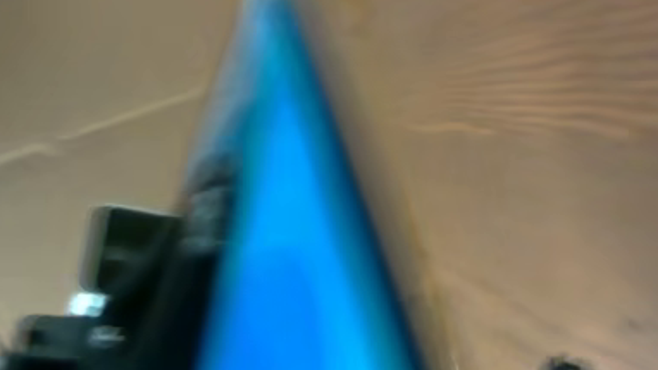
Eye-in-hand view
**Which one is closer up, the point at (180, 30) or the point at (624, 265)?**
the point at (624, 265)

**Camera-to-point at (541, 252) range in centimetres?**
51.8 cm

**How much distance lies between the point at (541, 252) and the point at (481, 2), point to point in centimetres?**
22.5 cm

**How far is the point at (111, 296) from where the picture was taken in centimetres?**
15.4 cm

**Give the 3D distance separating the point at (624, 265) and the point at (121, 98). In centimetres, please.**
59.2 cm

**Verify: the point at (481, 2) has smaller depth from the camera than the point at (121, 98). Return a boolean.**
true

